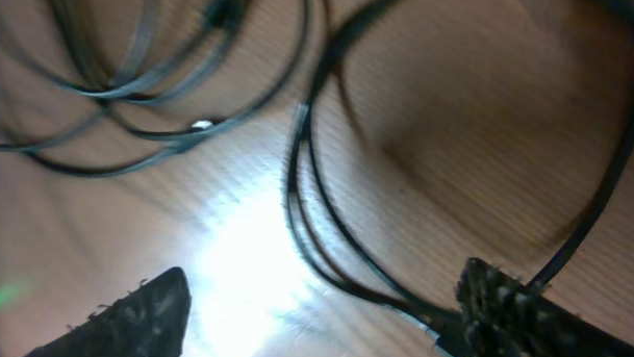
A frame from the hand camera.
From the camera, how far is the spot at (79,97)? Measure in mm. I'd say 204 mm.
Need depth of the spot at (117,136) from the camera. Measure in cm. Close to 20.2 cm.
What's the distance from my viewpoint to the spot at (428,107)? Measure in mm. Estimated at 160 mm.
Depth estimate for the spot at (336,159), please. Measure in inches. 6.8 in or so.
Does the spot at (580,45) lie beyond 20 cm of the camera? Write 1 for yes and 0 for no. 0
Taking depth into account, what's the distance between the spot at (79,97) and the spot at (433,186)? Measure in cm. About 21.3 cm apart.
